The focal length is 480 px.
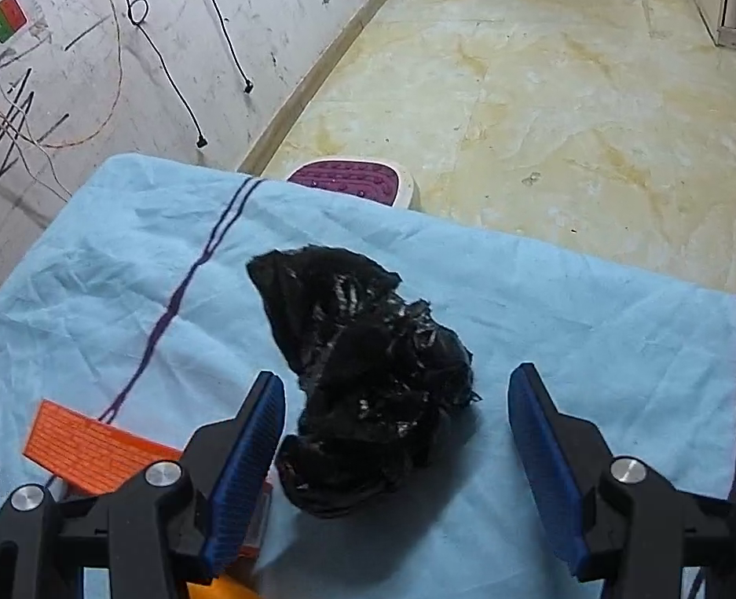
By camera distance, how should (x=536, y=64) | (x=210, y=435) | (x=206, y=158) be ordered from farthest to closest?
(x=536, y=64) → (x=206, y=158) → (x=210, y=435)

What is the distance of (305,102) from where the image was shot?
1579mm

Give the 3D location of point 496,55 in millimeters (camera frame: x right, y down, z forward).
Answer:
(449, -853, 1497)

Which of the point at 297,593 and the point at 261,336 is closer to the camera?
the point at 297,593

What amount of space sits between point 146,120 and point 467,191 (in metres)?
0.816

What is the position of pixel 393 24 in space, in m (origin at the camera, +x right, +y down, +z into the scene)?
(0.099, -1.151, 1.793)

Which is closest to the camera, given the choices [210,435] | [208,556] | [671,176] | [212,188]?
[208,556]

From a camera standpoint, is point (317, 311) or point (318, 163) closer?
point (317, 311)

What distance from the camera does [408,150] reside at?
1.328 metres

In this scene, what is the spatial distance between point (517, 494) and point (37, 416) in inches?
6.31

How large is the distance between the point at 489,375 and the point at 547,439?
0.157 ft

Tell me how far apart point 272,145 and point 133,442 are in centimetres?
145.7

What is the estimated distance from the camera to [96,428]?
0.133 meters

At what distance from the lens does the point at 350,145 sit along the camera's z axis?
1.404 metres

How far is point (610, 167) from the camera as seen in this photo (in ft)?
3.643

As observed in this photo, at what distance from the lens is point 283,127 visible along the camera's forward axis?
4.901 feet

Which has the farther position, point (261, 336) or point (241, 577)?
point (261, 336)

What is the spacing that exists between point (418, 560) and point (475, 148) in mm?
1279

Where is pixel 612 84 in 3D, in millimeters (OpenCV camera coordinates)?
(775, -673, 1279)

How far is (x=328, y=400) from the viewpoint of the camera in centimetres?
10.5

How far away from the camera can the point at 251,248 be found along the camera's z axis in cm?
18.7

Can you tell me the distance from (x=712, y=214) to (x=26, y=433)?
50.86 inches

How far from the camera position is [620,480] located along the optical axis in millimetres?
72
